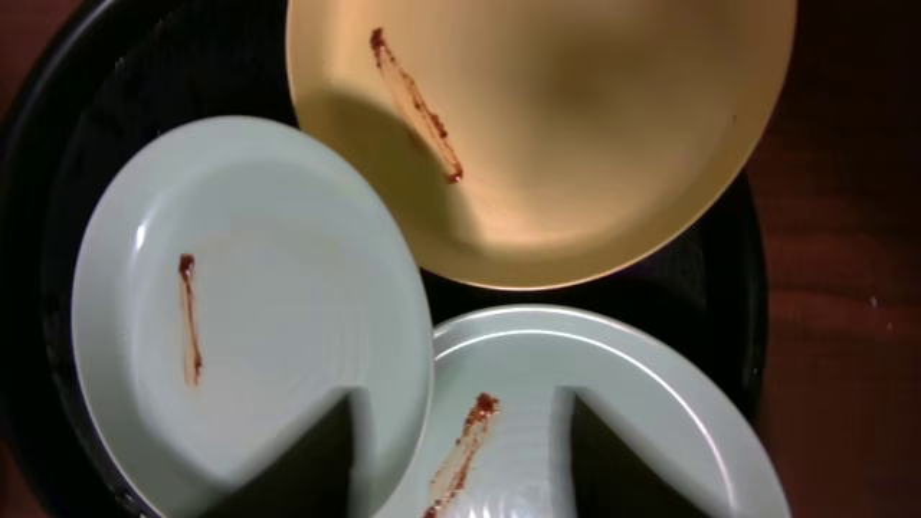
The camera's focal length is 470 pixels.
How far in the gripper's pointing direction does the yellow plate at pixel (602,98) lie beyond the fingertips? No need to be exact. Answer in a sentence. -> Only counting the approach direction, the yellow plate is forward of the fingertip plane by 13 centimetres.
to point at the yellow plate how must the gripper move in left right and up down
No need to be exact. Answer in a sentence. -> To center the yellow plate on the tool axis, the gripper moves 6 centimetres right and 5 centimetres up.
